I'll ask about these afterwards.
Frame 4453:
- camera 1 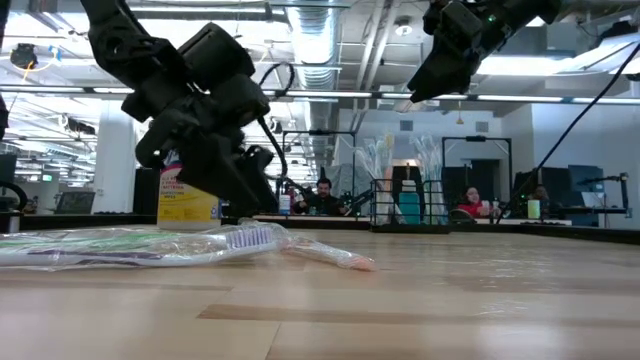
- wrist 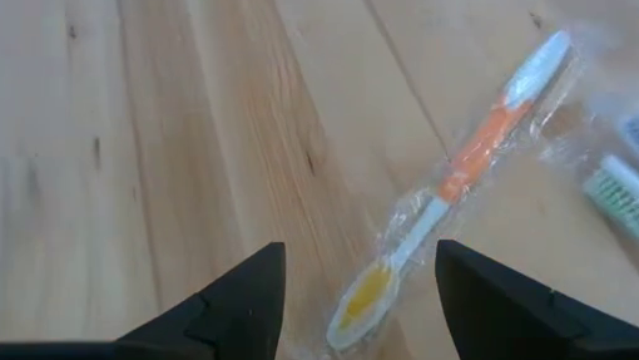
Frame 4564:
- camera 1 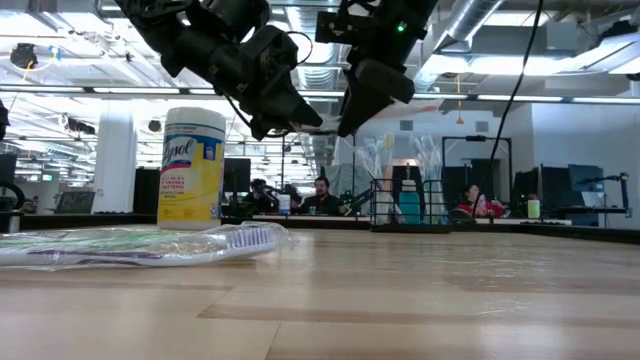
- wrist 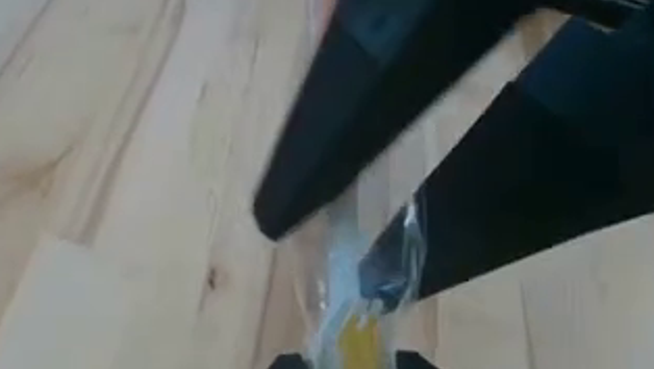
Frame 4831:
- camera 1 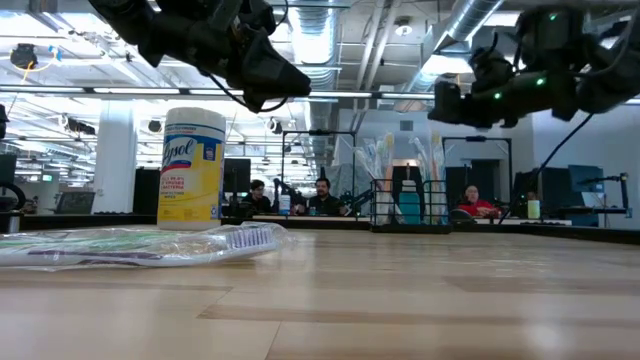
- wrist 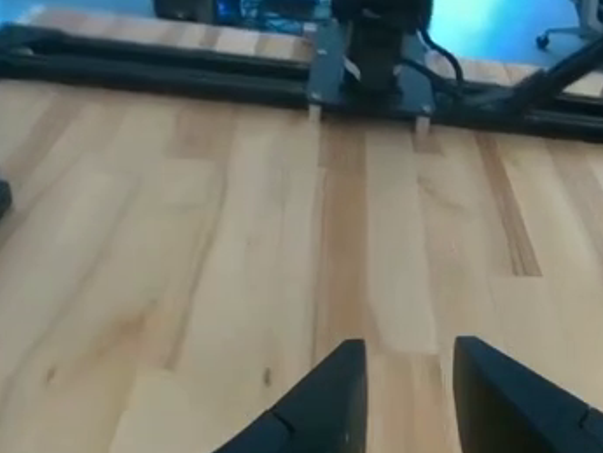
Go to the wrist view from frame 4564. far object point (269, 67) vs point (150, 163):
point (269, 67)
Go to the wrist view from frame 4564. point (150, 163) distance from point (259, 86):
8.7 cm
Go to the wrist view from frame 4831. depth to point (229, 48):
65.1 cm
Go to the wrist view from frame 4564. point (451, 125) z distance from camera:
40.2 cm
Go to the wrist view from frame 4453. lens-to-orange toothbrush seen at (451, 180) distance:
16.0 cm
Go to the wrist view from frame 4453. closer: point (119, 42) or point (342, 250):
point (342, 250)
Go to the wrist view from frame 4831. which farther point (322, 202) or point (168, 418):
point (322, 202)
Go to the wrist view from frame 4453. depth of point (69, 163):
16.9 cm
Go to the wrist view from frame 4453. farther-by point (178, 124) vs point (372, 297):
3.7 cm
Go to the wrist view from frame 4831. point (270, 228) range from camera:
42.7 cm
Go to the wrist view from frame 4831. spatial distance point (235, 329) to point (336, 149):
22.7 cm
